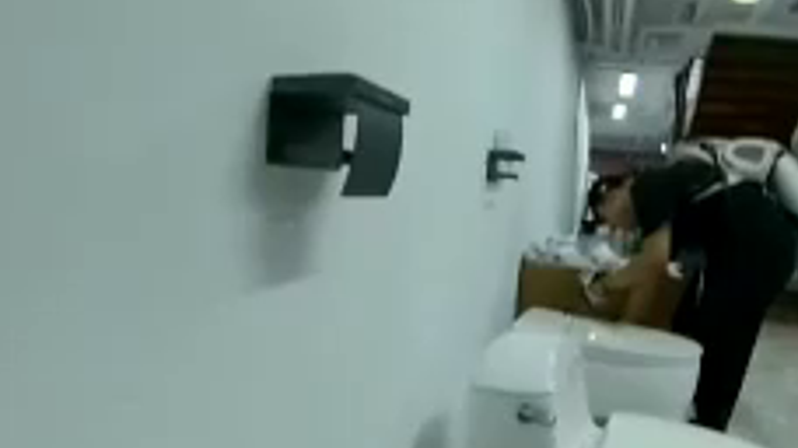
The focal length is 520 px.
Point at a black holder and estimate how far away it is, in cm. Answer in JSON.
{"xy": [306, 110], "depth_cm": 55.0}
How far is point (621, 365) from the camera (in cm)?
169.6
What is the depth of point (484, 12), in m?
1.383
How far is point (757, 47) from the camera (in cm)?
453.8
